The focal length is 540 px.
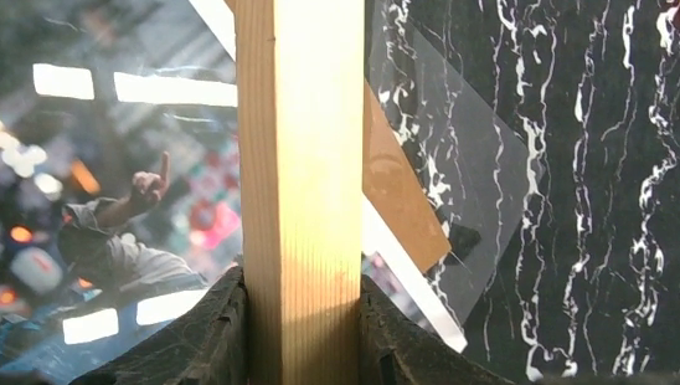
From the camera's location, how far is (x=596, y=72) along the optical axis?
0.473 m

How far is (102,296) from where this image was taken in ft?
0.964

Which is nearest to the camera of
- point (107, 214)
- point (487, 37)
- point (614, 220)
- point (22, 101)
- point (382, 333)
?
point (382, 333)

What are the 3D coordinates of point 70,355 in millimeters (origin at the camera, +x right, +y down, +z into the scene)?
(-152, 92, 288)

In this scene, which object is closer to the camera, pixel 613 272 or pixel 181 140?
pixel 181 140

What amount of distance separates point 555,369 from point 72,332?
40.6cm

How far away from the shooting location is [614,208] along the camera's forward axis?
503 mm

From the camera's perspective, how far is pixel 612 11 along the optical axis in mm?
475

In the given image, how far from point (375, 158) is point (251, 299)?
0.845ft

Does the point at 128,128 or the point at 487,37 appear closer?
the point at 128,128

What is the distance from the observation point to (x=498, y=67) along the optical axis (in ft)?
1.381

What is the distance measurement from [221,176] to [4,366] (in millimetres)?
157

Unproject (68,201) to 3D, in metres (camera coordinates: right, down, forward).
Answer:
(-0.147, 0.005, 0.282)

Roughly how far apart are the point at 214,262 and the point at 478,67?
0.794 feet

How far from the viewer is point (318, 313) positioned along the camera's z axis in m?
0.113

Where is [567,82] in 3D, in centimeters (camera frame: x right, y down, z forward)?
(18.8, -9.0, 45.8)

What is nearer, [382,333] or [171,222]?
[382,333]

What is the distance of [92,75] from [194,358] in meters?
0.244

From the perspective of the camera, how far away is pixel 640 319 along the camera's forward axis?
54.1 cm

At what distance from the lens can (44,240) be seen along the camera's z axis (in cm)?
27.7

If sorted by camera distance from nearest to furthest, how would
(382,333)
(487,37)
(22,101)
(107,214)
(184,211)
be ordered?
1. (382,333)
2. (22,101)
3. (107,214)
4. (184,211)
5. (487,37)

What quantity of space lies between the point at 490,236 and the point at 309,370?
1.130 ft

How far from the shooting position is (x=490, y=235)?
0.434 m
